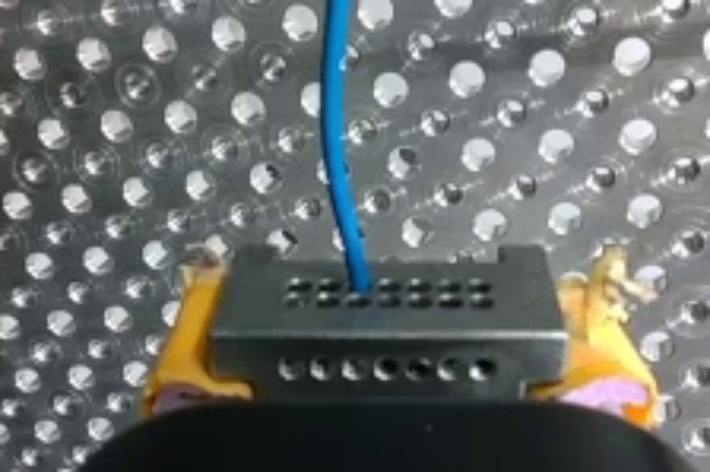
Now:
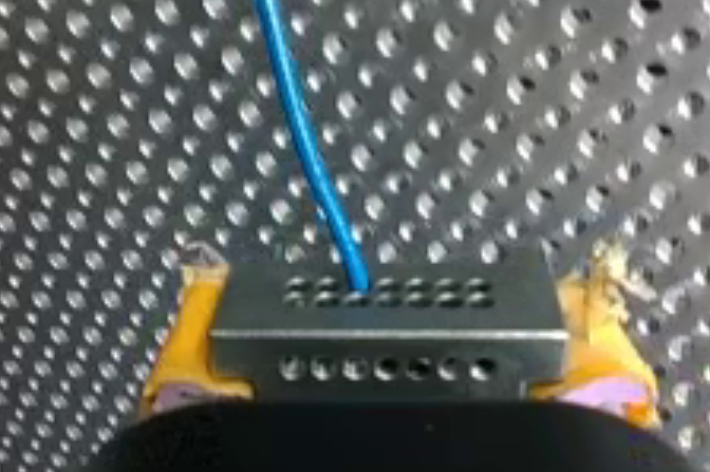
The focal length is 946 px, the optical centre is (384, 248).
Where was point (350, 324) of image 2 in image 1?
moved
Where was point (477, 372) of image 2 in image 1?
moved
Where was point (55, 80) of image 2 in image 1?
out of view
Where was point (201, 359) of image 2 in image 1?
on the gripper
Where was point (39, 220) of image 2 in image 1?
out of view
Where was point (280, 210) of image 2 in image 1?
out of view
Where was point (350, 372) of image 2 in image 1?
moved
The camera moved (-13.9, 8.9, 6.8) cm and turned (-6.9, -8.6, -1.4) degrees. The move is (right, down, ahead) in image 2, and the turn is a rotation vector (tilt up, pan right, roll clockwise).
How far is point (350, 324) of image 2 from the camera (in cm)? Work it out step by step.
Same point in image 1: it moved, so can't triangulate
Depth by eye: about 11.4 cm
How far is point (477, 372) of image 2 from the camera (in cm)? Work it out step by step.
Same point in image 1: it moved, so can't triangulate
Depth by eye: about 11.4 cm
